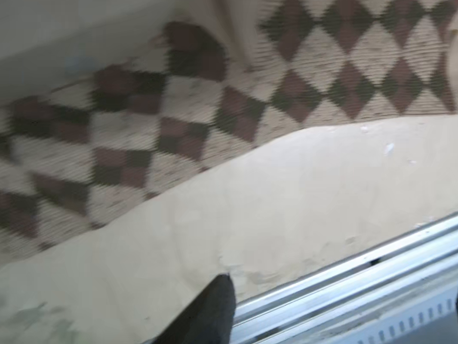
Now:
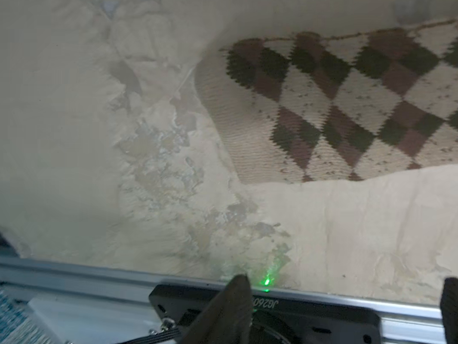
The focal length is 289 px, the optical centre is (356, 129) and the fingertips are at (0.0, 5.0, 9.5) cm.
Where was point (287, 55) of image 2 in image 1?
out of view
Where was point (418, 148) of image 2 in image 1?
[143, 180]
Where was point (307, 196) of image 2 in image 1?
[61, 261]
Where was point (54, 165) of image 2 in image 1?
out of view
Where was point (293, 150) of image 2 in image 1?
[14, 224]
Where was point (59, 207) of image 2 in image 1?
out of view
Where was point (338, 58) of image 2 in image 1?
out of view
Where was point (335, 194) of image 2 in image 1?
[92, 247]
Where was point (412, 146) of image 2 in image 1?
[136, 180]
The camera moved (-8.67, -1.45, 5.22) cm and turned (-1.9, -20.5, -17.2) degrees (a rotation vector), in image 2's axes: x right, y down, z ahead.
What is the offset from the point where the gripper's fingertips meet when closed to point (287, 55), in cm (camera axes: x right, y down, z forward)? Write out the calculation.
Match in image 1: out of view, so can't triangulate
Depth ~ 12.2 cm
Right of the camera ~ -2.9 cm
Down from the camera ~ -2.9 cm
From the fingertips = (right, down, depth) - fingertips = (-2.9, -2.9, 12.2) - (0.0, 5.0, 9.5) = (-2.9, -7.9, 2.7) cm
Between the fingers? no
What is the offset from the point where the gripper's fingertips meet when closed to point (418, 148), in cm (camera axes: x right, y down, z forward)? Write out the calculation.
Match in image 1: (143, 180)
Lens distortion: small
Without the rotation = (143, 180) rotated by (1.9, 20.5, 17.2) degrees = (270, 122)
Parallax in x = 270 - 418 = -148 px
Pixels from centre = 270 - 356 = -86 px
Depth = (focal length * move right - pixels from centre * move ahead) / parallax = (289 * (-8.67) - (-86) * 5.22) / (-148) = (-2505.63 - (-448.92)) / (-148) = -2056.71 / (-148) = 13.9 cm
Right of the camera = (x - centre x) * depth / focal length = (418 - 356) * 13.9 / 289 = 3.0 cm
Down from the camera = (y - centre y) * depth / focal length = (148 - 129) * 13.9 / 289 = 0.9 cm
From the fingertips = (right, down, depth) - fingertips = (3.0, 0.9, 13.9) - (0.0, 5.0, 9.5) = (3.0, -4.1, 4.4) cm
Between the fingers? no
